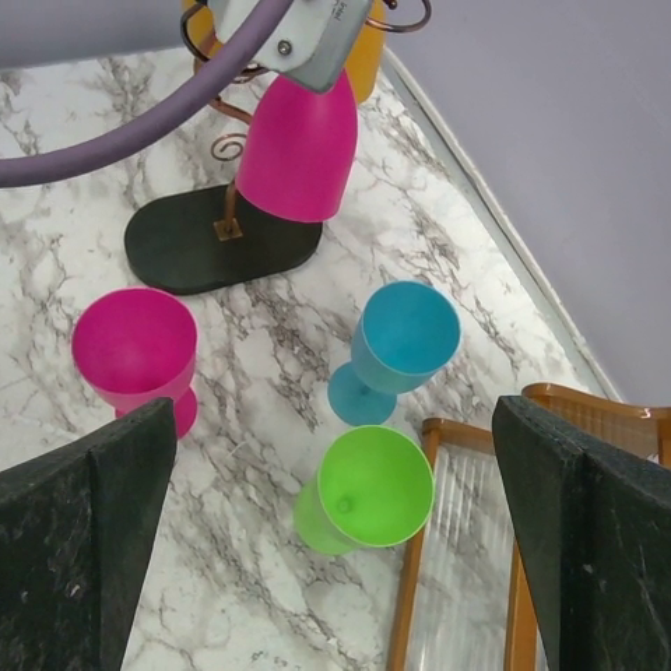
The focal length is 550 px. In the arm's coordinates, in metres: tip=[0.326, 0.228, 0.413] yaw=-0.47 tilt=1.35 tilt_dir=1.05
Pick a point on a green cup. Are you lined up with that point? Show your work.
Green cup: at (368, 496)
Going straight down, the gripper lands at: (247, 551)
Gap right in the image: about 0.094 m
Gap up in the image: about 0.039 m
Image right, in the arm's axes = (cos(yaw), sin(yaw)) = (cos(-0.47), sin(-0.47)) = (0.892, -0.453)
Image up, in the arm's axes = (-sin(yaw), cos(yaw)) = (0.453, 0.892)
Move = gap right * image right + gap up * image up = 0.094 * (0.892, -0.453) + 0.039 * (0.453, 0.892) = (0.102, -0.008) m
Target = tip + move = (0.326, 0.228) + (0.102, -0.008) = (0.428, 0.220) m
Distance to move = sqrt(0.102^2 + (-0.008)^2) = 0.102 m
Lined up (within 0.02 m)? 0.102 >= 0.02, so no
